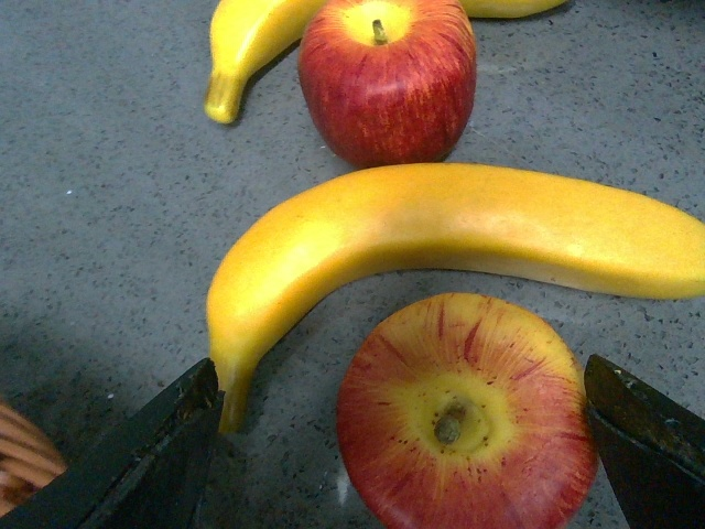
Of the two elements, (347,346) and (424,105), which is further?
(347,346)

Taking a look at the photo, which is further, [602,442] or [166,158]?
[166,158]

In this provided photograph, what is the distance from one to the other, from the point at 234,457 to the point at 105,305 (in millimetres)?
92

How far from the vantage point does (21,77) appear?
269mm

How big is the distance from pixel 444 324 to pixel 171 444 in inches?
2.67

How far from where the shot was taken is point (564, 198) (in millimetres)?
145

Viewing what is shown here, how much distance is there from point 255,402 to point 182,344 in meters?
0.041

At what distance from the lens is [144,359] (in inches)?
7.23

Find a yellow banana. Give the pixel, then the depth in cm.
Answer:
(441, 237), 15.0 cm

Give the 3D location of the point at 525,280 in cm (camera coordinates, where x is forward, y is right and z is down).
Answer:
(17.4, 6.9, 0.4)

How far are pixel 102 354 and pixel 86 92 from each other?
16.4cm

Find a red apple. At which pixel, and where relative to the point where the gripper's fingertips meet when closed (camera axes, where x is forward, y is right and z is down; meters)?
[469,412], offset (0.005, 0.020, 0.013)

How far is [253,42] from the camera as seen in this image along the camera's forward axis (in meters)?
0.218

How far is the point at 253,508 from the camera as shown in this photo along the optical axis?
157 millimetres

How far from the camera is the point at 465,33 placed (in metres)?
0.149

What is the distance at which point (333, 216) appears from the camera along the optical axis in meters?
0.156

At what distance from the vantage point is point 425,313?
0.115 metres

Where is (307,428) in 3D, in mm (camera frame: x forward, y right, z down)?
(165, -17, 59)

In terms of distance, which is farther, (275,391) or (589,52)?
(589,52)
